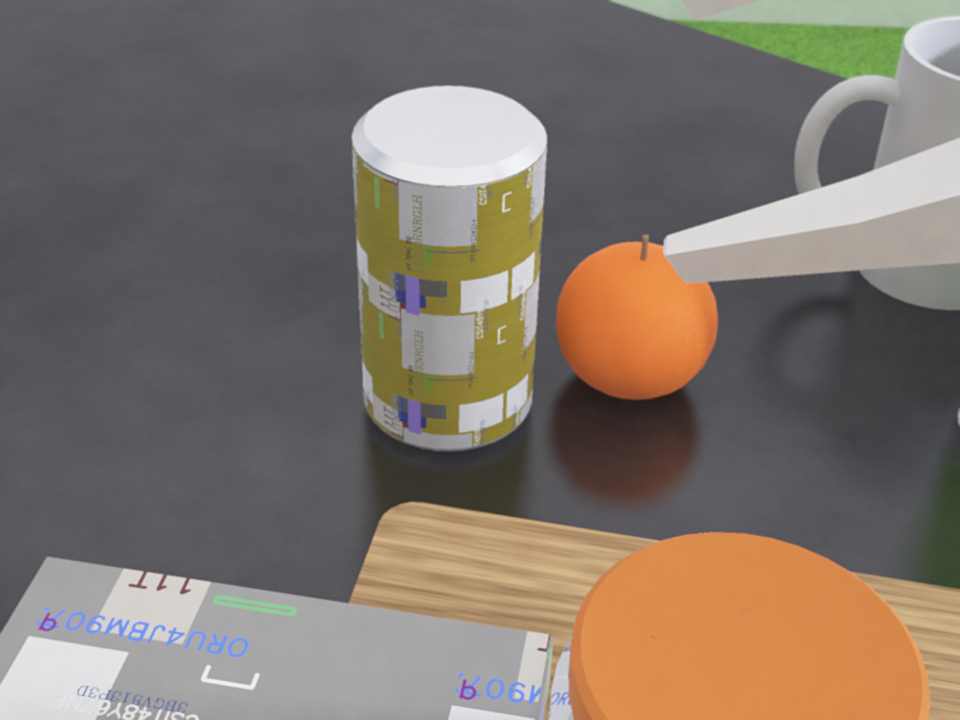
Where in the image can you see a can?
[448,263]

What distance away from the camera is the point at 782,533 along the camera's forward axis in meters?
0.465

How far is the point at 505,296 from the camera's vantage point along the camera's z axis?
0.455m

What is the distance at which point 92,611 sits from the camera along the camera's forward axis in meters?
0.400

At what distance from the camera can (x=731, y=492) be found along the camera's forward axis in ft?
1.579

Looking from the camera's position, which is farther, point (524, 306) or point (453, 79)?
point (453, 79)

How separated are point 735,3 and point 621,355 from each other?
6.56 inches

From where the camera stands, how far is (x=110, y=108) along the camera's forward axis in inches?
27.80

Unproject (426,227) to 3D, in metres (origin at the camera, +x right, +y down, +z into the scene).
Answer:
(-0.018, -0.043, 0.430)

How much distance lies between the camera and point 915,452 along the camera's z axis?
501mm

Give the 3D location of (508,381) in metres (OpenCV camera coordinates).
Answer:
(0.010, 0.008, 0.481)

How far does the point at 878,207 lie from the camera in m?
0.269

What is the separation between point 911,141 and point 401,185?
238 millimetres

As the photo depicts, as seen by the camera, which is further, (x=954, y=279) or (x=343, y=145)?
(x=343, y=145)

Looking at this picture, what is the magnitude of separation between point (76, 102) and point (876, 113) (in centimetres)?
43.6

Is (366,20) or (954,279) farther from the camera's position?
(366,20)

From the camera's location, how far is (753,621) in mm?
294

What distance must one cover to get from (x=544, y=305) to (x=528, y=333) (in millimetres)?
94
